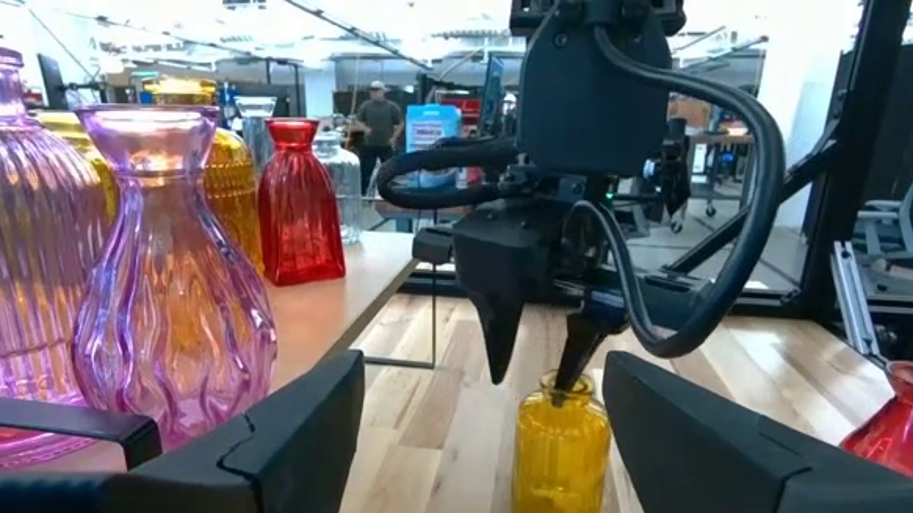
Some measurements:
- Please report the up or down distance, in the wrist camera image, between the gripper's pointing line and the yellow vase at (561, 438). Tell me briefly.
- Around 13.7cm down, I think.
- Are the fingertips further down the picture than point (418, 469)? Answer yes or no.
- No.
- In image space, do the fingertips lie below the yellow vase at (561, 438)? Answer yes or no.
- No.
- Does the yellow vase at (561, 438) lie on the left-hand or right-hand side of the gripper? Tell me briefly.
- Hmm, right.
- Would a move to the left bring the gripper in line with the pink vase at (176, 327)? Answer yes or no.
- Yes.
